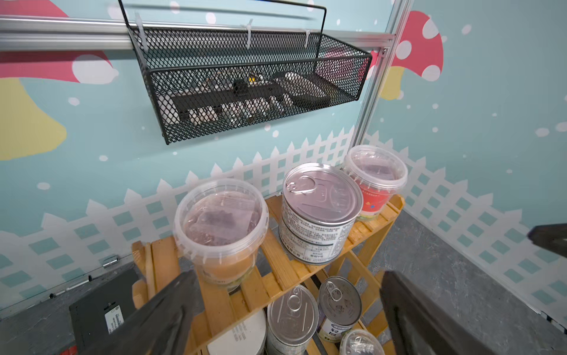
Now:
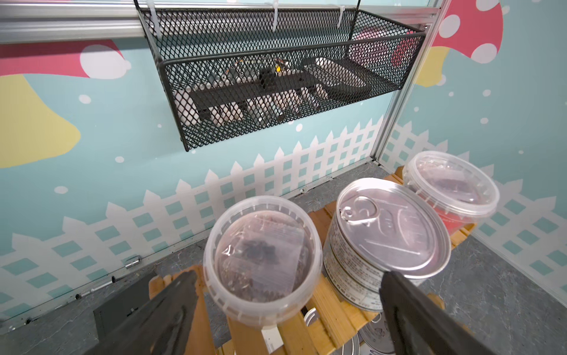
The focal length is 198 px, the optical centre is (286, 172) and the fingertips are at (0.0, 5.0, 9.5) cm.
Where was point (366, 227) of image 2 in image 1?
[305, 196]
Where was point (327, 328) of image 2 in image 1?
[277, 277]
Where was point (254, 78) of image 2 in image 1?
[229, 87]
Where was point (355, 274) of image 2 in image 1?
[295, 230]
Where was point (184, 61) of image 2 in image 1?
[167, 70]
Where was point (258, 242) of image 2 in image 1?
[218, 212]
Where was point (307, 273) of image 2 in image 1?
[255, 226]
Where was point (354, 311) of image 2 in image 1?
[300, 266]
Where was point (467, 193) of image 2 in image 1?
[386, 174]
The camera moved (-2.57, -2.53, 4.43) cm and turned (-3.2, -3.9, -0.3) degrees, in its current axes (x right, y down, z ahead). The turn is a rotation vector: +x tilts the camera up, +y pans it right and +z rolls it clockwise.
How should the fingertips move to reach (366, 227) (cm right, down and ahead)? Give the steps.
In image 1: (305, 196)
Lens distortion: small
Corrected for the turn = (305, 196) rotated by (3.2, 3.9, 0.3) degrees = (318, 185)
Parallax in x = 318 - 366 = -48 px
Pixels from centre = 318 - 286 = 32 px
Depth = (focal length × move right - pixels from centre × move ahead) / parallax = (198 × (-2.57) - 32 × 4.43) / (-48) = (-508.86 - 141.76) / (-48) = -650.62 / (-48) = 13.6 cm
Right of the camera ≈ 5.6 cm
Down from the camera ≈ 3.6 cm
From the fingertips = (right, down, depth) - fingertips = (5.6, 3.6, 13.6) - (0.0, 5.0, 9.5) = (5.6, -1.4, 4.1) cm
Is that point where the fingertips would close? no
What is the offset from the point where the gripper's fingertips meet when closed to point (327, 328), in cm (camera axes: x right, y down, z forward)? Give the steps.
In image 1: (277, 277)
Lens distortion: small
Corrected for the turn = (277, 277) rotated by (3.2, 3.9, 0.3) degrees = (290, 263)
Parallax in y = 263 - 328 = -65 px
Pixels from centre = 263 - 172 = 91 px
Depth = (focal length × move down - pixels from centre × move ahead) / parallax = (198 × (-2.53) - 91 × 4.43) / (-65) = (-500.94 - 403.13) / (-65) = -904.07 / (-65) = 13.9 cm
Right of the camera ≈ 2.9 cm
Down from the camera ≈ 10.3 cm
From the fingertips = (right, down, depth) - fingertips = (2.9, 10.3, 13.9) - (0.0, 5.0, 9.5) = (2.9, 5.3, 4.4) cm
Is that point where the fingertips would close? no
